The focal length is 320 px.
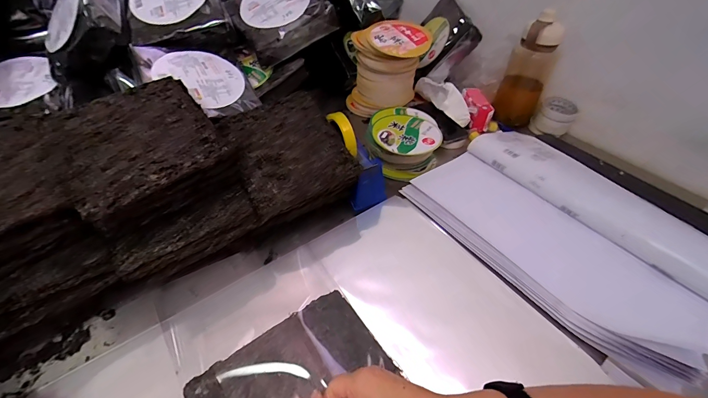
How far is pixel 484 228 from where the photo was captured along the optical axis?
71.4 centimetres

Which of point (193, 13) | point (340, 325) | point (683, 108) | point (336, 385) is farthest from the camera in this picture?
point (193, 13)

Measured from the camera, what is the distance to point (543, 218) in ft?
2.100

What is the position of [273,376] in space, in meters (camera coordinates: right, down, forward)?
(-0.085, 0.188, 0.344)

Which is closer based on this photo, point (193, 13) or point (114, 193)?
point (114, 193)

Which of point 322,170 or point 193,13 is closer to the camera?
point 322,170

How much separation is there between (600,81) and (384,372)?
2.351 feet

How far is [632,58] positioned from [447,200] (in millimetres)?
406

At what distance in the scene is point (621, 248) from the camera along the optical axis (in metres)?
0.569

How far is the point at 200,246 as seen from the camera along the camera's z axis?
470mm

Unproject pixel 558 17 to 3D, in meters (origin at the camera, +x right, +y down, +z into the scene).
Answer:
(0.425, -0.377, 0.667)

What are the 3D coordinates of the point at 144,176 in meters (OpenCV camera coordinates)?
(-0.258, -0.027, 0.406)

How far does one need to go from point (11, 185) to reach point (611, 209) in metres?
0.910

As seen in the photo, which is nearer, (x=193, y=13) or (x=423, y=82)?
(x=193, y=13)

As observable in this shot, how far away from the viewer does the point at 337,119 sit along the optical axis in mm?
601

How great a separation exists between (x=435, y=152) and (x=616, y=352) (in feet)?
1.684

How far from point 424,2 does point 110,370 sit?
1299 millimetres

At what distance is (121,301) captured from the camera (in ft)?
1.612

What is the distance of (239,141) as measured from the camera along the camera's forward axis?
536mm

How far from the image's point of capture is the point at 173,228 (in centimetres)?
45.0

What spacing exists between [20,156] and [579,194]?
2.898 feet

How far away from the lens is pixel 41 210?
37.5 cm

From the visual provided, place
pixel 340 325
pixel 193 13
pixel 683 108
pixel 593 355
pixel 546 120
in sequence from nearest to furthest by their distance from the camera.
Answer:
pixel 340 325 → pixel 593 355 → pixel 683 108 → pixel 193 13 → pixel 546 120
